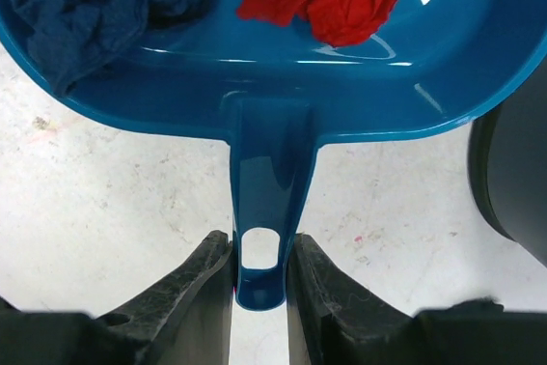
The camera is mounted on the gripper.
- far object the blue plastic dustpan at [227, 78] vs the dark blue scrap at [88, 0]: the blue plastic dustpan
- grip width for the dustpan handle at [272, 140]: 2.0 centimetres
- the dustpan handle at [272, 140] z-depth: 10.3 centimetres
